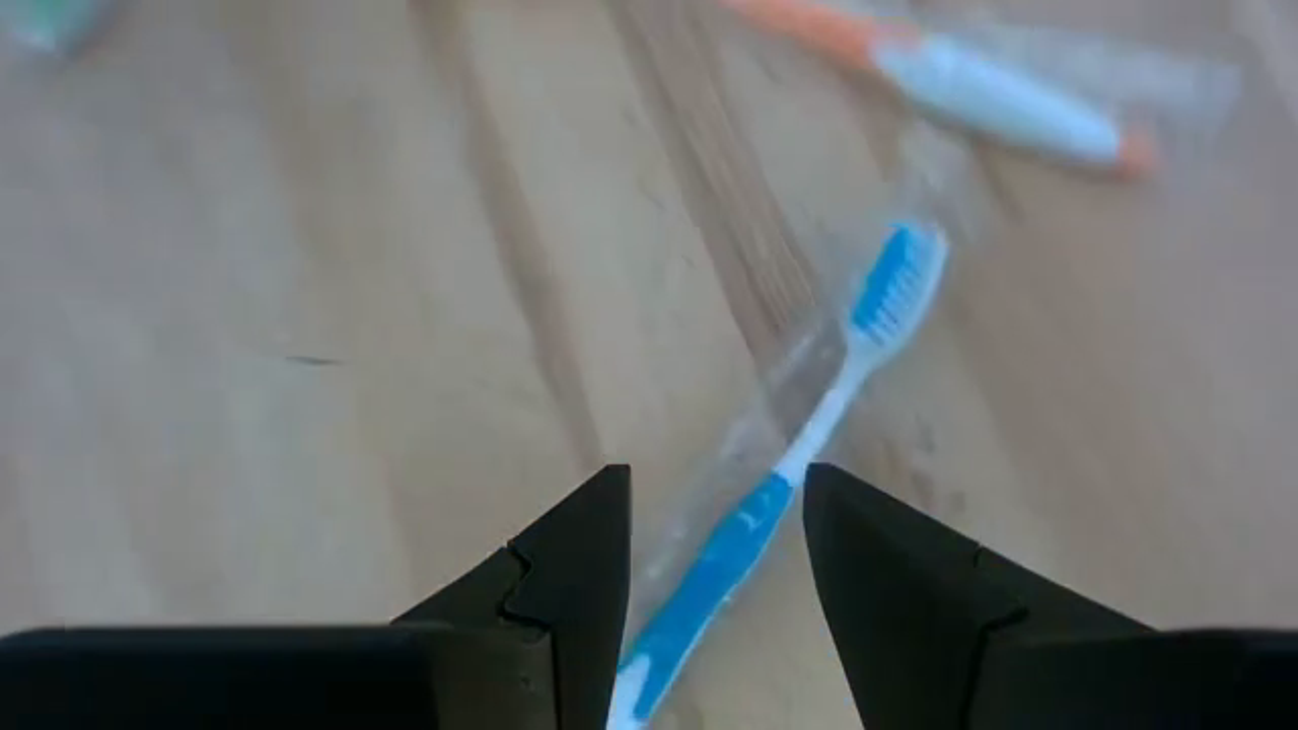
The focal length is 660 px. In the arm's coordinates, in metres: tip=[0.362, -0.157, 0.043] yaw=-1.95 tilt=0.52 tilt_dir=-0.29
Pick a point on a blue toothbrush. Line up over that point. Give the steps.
Blue toothbrush: pixel (781, 487)
Spot straight below the gripper: (708, 485)
Offset right in the image: about 0.017 m
Offset up in the image: about -0.001 m
Image right, in the arm's axes = (cos(yaw), sin(yaw)) = (cos(-1.95), sin(-1.95)) = (-0.370, -0.929)
Image up, in the arm's axes = (-sin(yaw), cos(yaw)) = (0.929, -0.370)
Move = offset right * image right + offset up * image up = 0.017 * (-0.370, -0.929) + (-0.001) * (0.929, -0.370) = (-0.007, -0.015) m
Goal = tip + move = (0.362, -0.157) + (-0.007, -0.015) = (0.355, -0.172) m
Length of the move = sqrt((-0.007)^2 + (-0.015)^2) = 0.017 m
Lined up to begin with (within 0.02 m)? 0.017 < 0.02, so yes
